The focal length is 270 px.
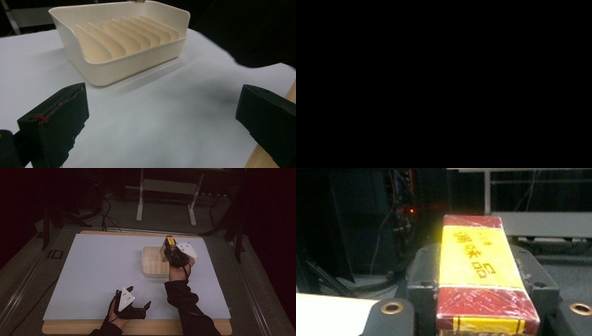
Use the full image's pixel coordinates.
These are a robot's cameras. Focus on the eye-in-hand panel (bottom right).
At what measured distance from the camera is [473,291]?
7.5 centimetres

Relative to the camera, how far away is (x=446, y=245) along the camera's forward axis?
97 millimetres

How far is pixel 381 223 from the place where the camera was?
1.554 meters

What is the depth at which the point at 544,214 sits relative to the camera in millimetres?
1599

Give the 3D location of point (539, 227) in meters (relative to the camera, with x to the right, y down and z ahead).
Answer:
(0.591, -0.151, 1.645)

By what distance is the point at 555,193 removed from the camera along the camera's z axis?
172.7cm

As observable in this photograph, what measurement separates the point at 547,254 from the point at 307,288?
1620mm

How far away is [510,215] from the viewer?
5.406ft

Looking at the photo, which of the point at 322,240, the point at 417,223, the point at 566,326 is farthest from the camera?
the point at 417,223

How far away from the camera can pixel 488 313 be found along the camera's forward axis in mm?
68

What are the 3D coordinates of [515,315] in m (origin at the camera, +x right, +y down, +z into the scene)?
(0.018, 0.016, 0.067)

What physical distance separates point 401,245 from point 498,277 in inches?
69.44

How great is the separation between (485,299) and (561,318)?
21mm

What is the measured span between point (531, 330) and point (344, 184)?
4.995 ft

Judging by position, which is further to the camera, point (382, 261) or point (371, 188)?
point (382, 261)

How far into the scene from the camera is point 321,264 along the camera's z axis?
5.001 ft

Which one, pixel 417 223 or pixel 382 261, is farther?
pixel 417 223
